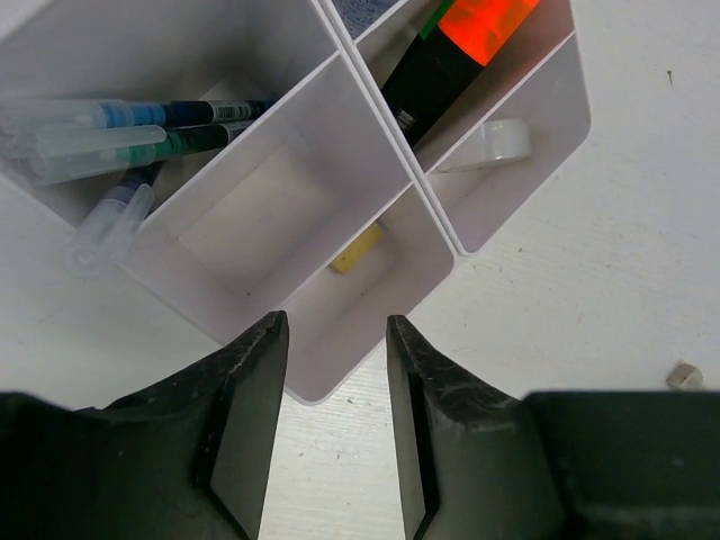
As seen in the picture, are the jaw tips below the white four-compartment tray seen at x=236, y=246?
yes
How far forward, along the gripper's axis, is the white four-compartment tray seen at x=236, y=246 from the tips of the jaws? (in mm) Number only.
83
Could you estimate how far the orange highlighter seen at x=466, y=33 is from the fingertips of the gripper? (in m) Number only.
0.129
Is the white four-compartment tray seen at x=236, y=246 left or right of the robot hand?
left
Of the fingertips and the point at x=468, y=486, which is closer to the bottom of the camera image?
the point at x=468, y=486
